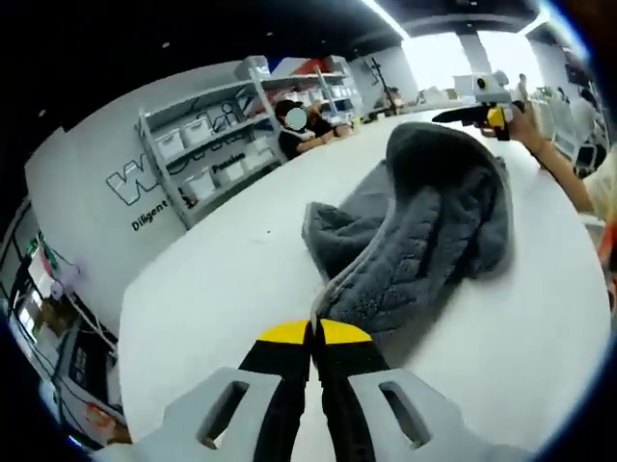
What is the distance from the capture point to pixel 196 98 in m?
1.623

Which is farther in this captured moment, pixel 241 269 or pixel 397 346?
pixel 241 269

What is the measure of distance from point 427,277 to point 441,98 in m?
3.805

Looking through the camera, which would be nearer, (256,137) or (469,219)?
(469,219)

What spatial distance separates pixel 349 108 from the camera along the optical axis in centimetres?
402.1

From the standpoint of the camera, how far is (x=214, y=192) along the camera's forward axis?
188.0cm

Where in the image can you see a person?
[294, 130]

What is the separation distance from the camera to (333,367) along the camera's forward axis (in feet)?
0.211

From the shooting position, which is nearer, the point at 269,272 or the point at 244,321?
the point at 244,321

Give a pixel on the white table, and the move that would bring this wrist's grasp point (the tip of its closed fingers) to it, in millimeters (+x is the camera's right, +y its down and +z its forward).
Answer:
[222, 279], offset (-160, 38, 213)

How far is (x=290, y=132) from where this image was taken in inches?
60.66

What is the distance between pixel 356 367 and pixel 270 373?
1.28 inches

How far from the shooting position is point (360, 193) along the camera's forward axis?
39.2cm

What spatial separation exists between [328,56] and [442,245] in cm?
528.0

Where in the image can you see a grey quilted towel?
(424, 221)

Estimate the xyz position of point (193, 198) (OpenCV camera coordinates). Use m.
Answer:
(-1.348, -0.360, 2.026)

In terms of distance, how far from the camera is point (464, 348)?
0.105 metres

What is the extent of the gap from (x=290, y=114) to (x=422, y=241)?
1666mm

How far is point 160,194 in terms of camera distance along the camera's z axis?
1.894 m

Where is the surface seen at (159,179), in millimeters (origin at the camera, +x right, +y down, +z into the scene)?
(-1772, -593, 1839)
